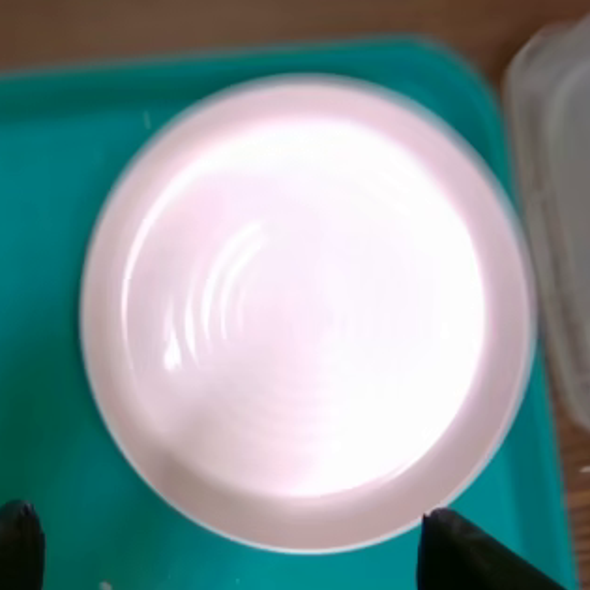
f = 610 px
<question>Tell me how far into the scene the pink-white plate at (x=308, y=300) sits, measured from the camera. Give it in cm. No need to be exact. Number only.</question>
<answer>25</answer>
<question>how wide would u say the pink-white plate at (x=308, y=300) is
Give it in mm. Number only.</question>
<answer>185</answer>
